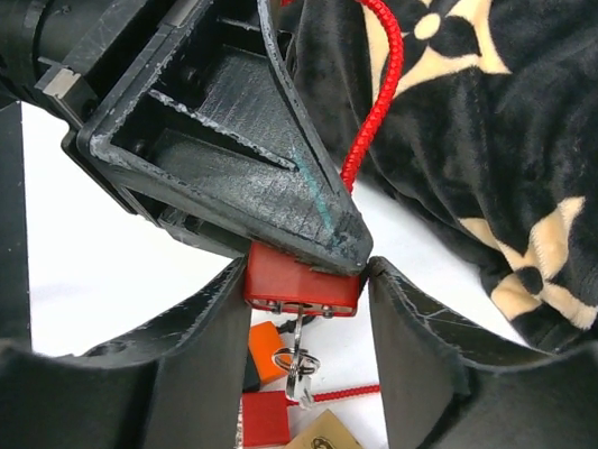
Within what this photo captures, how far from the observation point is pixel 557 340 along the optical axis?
327 mm

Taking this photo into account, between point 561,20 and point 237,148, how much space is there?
0.949 ft

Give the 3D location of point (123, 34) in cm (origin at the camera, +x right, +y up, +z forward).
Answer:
(-5.2, 5.7, 13.1)

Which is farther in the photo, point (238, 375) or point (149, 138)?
point (149, 138)

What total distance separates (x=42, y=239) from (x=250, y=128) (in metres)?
0.340

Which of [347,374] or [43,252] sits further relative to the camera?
[43,252]

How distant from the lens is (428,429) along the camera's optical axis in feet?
0.217

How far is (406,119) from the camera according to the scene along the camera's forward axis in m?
0.362

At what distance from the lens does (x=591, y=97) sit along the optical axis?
0.281 meters

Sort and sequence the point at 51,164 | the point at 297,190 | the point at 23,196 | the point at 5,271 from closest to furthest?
1. the point at 297,190
2. the point at 5,271
3. the point at 23,196
4. the point at 51,164

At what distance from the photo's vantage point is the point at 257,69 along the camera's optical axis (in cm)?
14.6

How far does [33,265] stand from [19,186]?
10.7cm

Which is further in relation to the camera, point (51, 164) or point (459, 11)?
point (51, 164)

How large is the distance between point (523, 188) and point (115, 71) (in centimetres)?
29.1

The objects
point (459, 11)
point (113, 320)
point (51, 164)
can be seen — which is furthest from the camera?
point (51, 164)

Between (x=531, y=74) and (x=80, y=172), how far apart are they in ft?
1.382

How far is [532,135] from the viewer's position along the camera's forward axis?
0.303 m

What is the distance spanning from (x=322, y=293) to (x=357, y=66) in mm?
296

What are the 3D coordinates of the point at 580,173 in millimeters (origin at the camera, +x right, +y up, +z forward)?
(190, 34, 285)

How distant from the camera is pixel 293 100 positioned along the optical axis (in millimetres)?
136

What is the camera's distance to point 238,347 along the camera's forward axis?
0.103 m

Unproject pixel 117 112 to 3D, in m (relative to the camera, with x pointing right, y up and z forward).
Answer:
(-0.051, 0.031, 0.123)

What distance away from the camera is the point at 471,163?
328 mm
